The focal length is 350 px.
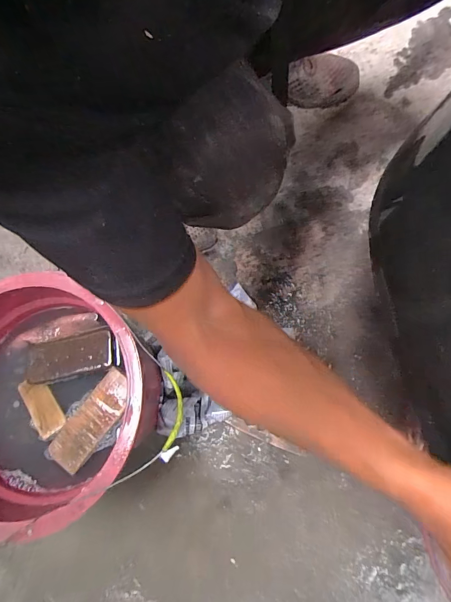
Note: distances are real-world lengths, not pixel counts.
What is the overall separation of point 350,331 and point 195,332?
1.231 ft

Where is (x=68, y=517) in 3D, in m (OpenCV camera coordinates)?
(-0.158, 0.219, 0.351)

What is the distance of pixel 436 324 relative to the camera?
1.018ft

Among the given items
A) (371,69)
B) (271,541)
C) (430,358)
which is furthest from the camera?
(371,69)

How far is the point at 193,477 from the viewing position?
0.550 m

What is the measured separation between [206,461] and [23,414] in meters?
0.275

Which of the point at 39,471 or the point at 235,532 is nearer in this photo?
the point at 39,471

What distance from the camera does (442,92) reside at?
2.107ft

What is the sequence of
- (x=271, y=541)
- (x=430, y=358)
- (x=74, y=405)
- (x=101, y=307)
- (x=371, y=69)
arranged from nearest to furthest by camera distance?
1. (x=430, y=358)
2. (x=101, y=307)
3. (x=74, y=405)
4. (x=271, y=541)
5. (x=371, y=69)

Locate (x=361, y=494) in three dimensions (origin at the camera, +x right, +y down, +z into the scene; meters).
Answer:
(0.200, 0.286, 0.513)

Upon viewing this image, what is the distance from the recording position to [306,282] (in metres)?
0.591

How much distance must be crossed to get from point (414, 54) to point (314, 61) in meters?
0.222

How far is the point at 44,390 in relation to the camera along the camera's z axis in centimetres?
46.7

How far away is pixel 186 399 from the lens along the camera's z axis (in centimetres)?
54.6

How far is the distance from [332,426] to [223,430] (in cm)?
33.4

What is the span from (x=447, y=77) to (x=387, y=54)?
0.121 metres

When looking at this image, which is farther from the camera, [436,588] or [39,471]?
[436,588]

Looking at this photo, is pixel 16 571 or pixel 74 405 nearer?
pixel 74 405

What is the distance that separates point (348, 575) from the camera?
489 millimetres

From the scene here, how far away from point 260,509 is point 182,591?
16.5 centimetres

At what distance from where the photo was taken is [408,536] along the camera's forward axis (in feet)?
1.617

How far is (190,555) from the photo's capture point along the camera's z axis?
528 millimetres

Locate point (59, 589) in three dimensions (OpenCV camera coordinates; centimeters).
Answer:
(-25.9, 45.0, 54.3)
